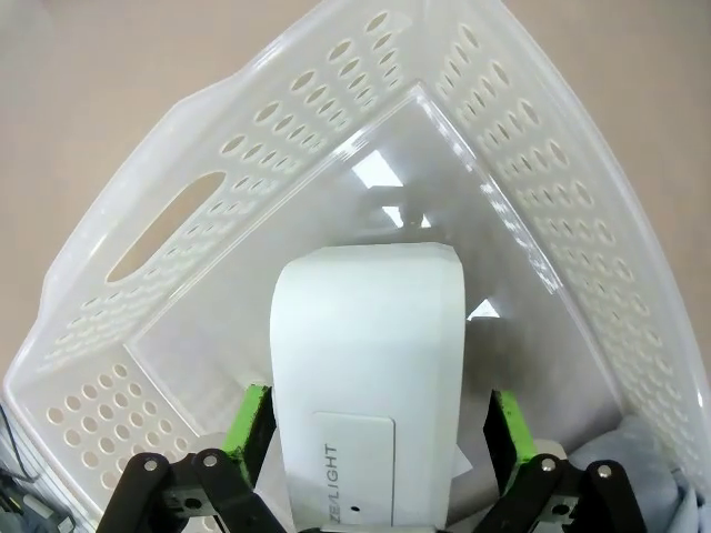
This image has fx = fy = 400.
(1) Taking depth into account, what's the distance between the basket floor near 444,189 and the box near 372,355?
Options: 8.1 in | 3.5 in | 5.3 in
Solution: 3.5 in
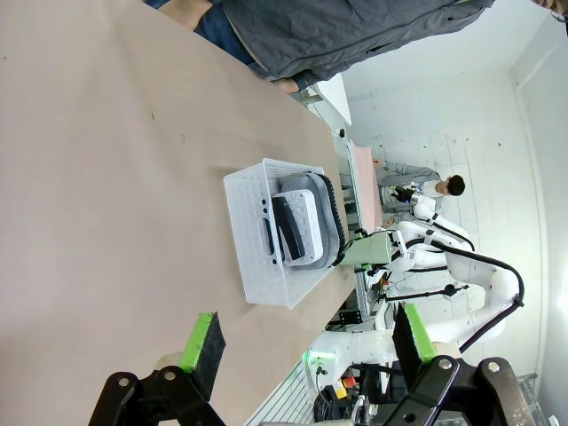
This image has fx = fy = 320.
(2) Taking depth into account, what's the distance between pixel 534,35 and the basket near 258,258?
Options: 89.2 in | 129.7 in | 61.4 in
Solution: 129.7 in
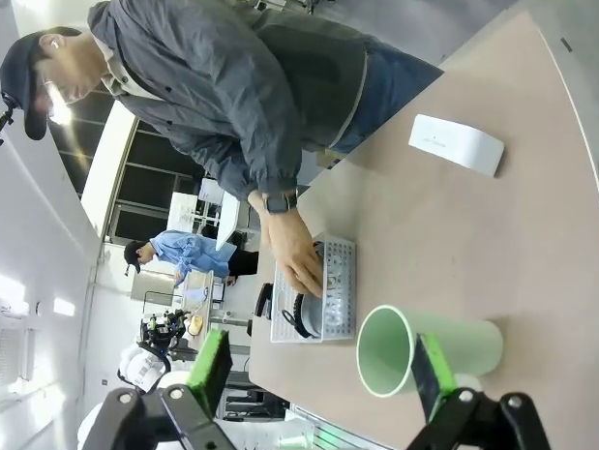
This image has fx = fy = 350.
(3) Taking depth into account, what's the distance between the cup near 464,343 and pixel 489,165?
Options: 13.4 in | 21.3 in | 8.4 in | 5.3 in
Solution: 8.4 in
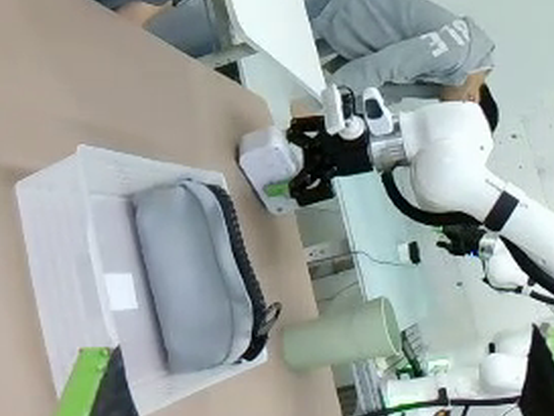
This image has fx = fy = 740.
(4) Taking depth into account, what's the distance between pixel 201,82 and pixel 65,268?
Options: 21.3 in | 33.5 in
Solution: 21.3 in
